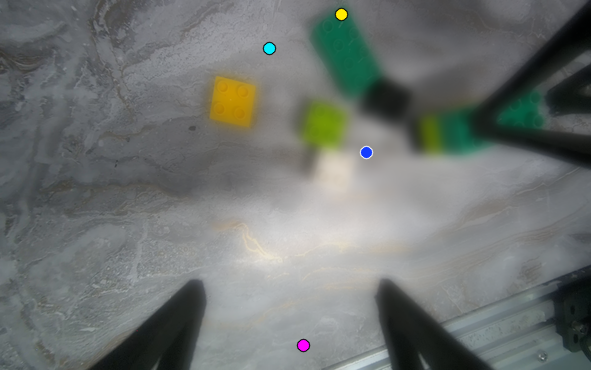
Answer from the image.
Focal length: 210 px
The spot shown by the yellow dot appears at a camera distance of 0.17 metres.
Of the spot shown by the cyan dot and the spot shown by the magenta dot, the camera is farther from the spot shown by the magenta dot.
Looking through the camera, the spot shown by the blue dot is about 0.20 metres away.
